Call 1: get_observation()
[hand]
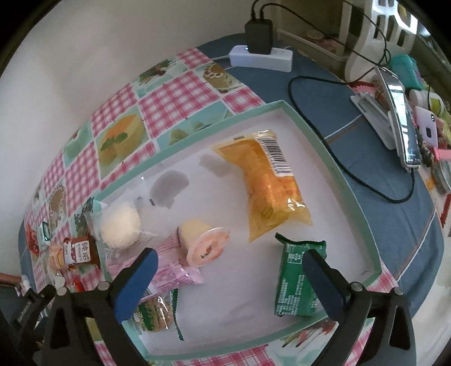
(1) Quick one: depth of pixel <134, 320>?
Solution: Approximately 6 in.
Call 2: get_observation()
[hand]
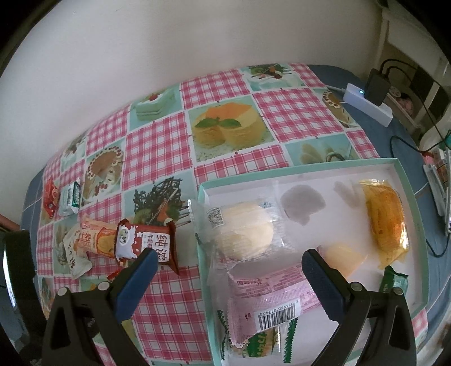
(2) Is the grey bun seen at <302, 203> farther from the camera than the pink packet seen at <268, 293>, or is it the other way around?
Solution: The grey bun is further away.
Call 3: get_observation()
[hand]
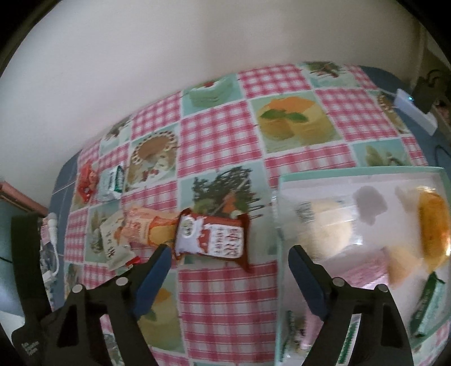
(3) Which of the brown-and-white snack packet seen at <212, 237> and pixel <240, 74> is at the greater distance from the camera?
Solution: Looks like pixel <240, 74>.
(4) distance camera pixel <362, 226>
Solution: Somewhere near 6 in.
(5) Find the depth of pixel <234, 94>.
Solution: Maybe 10 in.
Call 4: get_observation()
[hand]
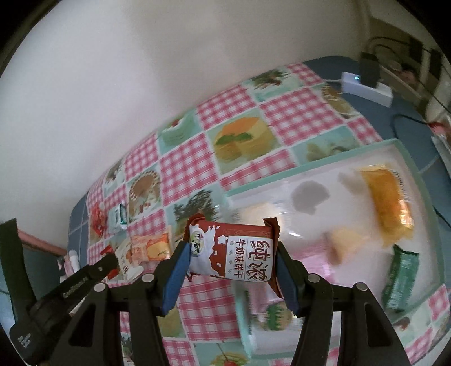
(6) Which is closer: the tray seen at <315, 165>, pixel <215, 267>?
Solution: It looks like pixel <215, 267> is nearer.
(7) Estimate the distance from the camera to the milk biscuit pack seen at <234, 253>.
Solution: Roughly 4 in.
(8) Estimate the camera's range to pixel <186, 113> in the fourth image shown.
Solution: Maybe 15 in.
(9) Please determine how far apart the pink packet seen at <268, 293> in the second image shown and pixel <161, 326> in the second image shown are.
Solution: Estimated: 5 in.
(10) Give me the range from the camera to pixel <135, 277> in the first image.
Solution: Around 3 in.
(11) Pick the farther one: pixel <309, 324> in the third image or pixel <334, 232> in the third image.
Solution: That would be pixel <334, 232> in the third image.
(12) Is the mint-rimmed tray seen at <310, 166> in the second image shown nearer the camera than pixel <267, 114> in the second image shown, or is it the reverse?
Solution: The mint-rimmed tray seen at <310, 166> in the second image shown is in front.
